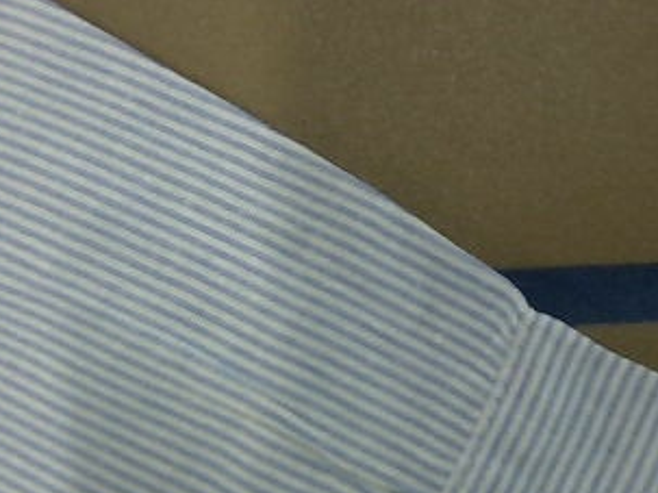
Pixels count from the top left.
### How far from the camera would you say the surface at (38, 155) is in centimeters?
18.6 cm

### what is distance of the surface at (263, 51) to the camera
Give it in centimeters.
18.1 cm

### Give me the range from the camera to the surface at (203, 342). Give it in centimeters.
17.6 cm

